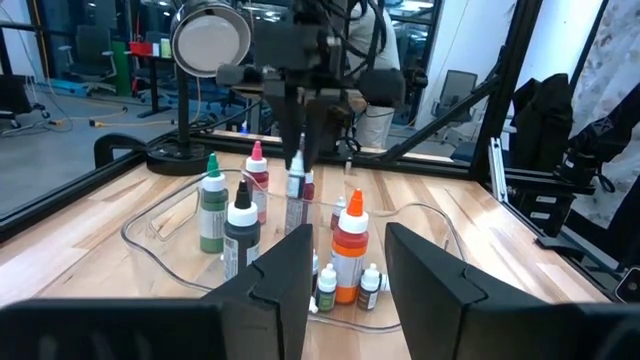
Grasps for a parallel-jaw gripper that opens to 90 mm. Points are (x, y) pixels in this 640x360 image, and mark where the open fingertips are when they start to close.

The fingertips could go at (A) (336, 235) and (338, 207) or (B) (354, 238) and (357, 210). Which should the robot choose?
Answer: B

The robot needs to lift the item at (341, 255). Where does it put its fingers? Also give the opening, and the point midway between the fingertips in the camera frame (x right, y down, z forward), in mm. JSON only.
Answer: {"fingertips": [[327, 211], [381, 233]], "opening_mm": 60, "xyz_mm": [30, 38, 317]}

